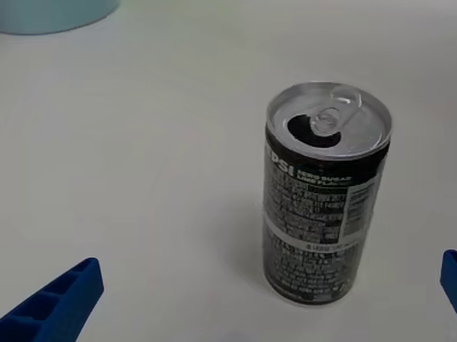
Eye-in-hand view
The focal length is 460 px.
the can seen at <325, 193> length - 11.3 cm.
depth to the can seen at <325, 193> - 17.8 cm.
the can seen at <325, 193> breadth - 4.9 cm.
